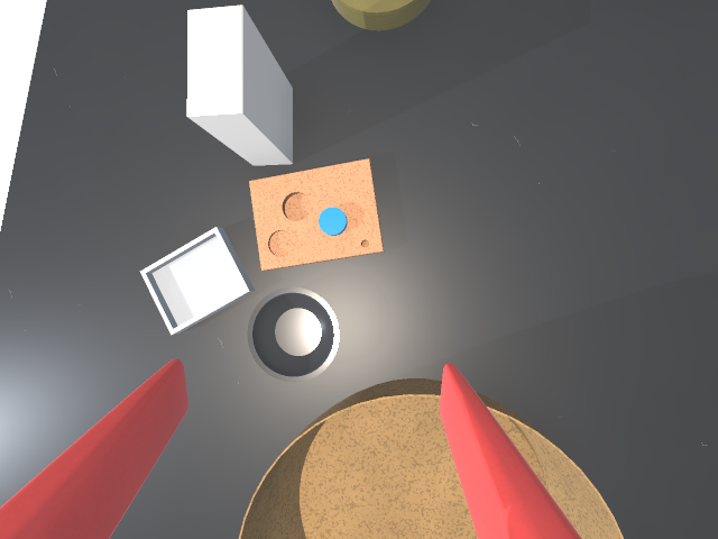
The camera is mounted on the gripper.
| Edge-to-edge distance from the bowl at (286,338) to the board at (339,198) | 2 cm |
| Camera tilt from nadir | 7 degrees |
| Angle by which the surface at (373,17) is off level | 88 degrees |
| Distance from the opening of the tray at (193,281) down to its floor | 1 cm |
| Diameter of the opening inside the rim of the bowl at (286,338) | 7 cm |
